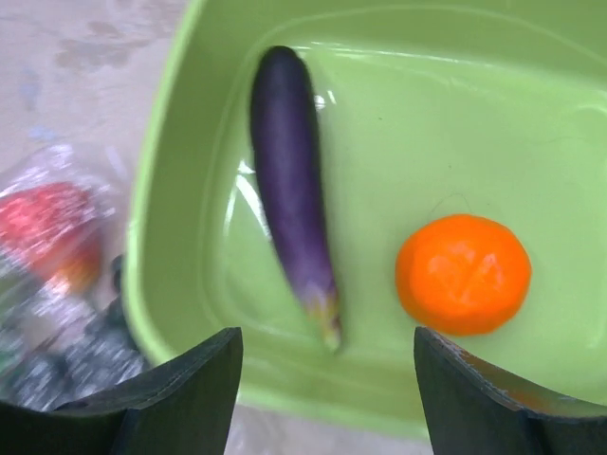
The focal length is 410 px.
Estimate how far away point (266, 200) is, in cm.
26.1
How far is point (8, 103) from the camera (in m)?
0.315
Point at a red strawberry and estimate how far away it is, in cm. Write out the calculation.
Location: (43, 218)
Edge pixels: (25, 265), (84, 191)
Apparent span = √((84 - 25)² + (265 - 191)²) = 95 px
Actual span ≈ 6.0 cm
Depth = focal length · actual span / apparent span = 410 · 6.0 / 95 = 25.9 cm
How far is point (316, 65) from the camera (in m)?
0.318
